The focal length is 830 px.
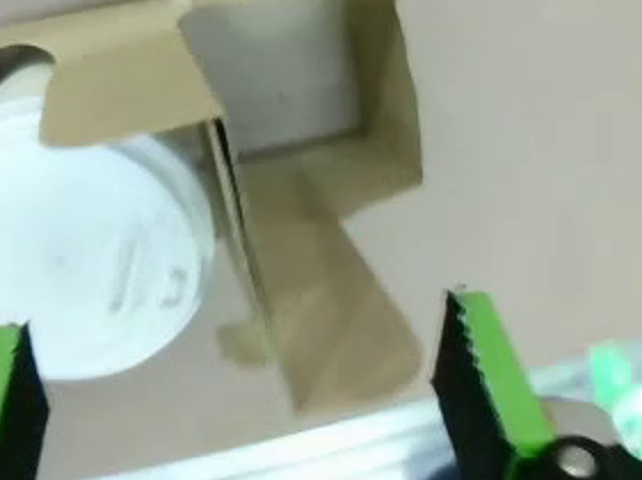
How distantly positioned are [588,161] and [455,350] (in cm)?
36.2

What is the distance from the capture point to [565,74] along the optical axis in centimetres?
44.4

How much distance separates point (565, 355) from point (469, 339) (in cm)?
41.1

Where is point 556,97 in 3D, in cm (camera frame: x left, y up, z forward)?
(-13.3, 7.7, 44.8)

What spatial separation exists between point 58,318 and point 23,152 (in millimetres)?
52

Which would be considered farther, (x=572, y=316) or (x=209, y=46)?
(x=572, y=316)

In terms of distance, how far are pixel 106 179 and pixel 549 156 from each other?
30.7cm

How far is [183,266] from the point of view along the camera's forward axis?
9.26 inches

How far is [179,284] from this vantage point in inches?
9.34

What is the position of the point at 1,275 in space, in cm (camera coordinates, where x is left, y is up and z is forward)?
(9.1, -1.2, 22.5)

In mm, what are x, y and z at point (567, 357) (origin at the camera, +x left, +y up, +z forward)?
(-160, -78, 519)

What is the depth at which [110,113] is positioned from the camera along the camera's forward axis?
200 millimetres

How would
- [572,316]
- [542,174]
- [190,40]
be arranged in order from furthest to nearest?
1. [572,316]
2. [542,174]
3. [190,40]

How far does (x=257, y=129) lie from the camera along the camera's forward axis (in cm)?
41.0

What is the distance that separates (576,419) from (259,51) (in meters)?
0.310

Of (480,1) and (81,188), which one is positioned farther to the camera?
(480,1)

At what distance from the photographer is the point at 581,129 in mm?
460

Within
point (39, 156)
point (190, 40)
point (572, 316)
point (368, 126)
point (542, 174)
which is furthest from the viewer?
point (572, 316)

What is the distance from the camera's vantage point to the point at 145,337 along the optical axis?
24.2 centimetres

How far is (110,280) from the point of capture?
23.2 centimetres

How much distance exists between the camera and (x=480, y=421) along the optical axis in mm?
123

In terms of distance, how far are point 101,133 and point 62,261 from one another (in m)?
0.053
